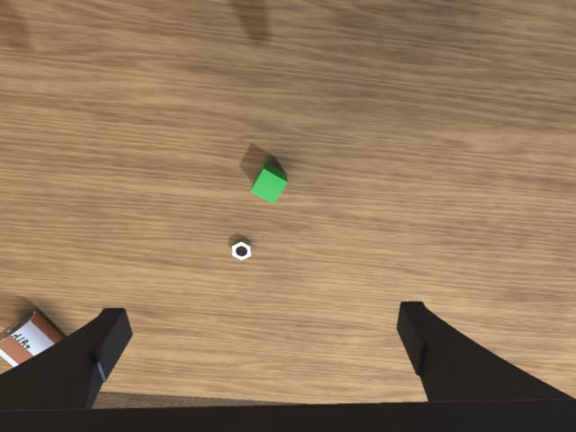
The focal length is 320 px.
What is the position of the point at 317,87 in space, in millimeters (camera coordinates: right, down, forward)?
(18, -78, 192)

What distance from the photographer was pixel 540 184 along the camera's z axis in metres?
0.22

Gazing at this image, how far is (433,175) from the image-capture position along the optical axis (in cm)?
21.5

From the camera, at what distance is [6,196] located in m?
0.22

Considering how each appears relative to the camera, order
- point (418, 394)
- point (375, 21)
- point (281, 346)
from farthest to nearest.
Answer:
point (418, 394) → point (281, 346) → point (375, 21)

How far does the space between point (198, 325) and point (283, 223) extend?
11.7 centimetres

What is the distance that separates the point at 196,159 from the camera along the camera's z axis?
208mm

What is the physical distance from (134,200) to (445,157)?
21.3cm

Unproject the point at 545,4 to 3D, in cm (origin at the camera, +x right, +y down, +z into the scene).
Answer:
(14.4, -11.9, 17.7)

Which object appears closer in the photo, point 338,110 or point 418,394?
point 338,110

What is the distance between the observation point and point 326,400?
0.988 feet

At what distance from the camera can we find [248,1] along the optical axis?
0.572 ft

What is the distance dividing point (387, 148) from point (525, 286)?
16.6 cm

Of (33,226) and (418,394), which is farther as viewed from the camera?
(418,394)

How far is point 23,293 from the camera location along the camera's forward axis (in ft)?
0.81

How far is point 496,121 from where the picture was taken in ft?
0.66

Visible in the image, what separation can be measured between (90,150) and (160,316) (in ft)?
0.45
